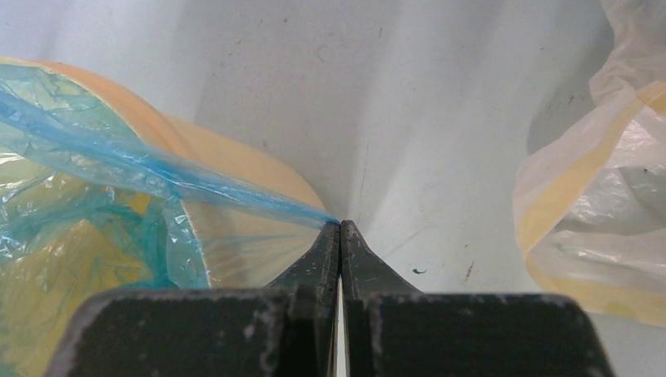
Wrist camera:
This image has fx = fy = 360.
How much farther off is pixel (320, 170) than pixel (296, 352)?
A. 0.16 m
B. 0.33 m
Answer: B. 0.33 m
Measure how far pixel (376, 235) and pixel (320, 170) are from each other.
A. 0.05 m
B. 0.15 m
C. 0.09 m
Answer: C. 0.09 m
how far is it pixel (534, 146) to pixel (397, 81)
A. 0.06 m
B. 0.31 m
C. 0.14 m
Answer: C. 0.14 m
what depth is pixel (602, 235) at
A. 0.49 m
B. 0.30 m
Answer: B. 0.30 m
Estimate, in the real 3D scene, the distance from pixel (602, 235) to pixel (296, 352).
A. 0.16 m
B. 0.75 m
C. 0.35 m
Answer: C. 0.35 m
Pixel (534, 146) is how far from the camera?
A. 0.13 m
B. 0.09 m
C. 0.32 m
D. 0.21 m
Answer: C. 0.32 m
